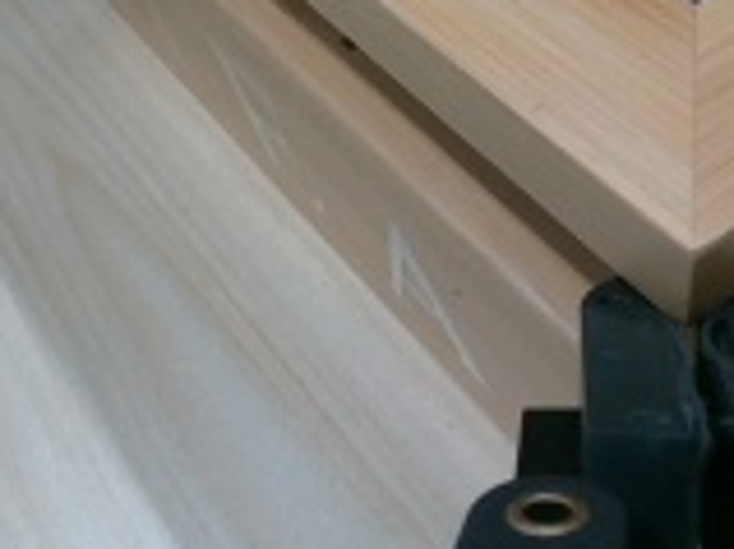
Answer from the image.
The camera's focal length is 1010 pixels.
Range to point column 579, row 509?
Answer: 0.067m
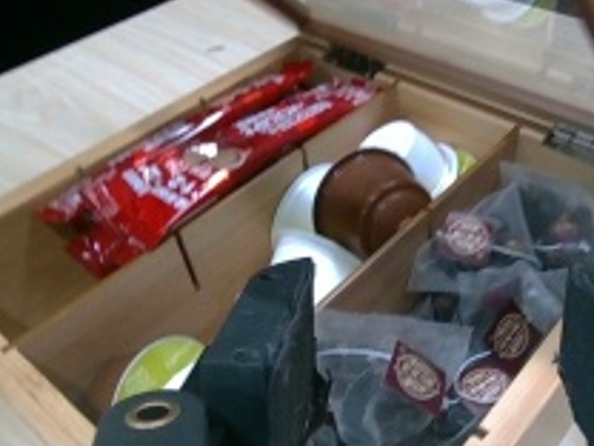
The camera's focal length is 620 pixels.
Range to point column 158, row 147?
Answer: 0.289m
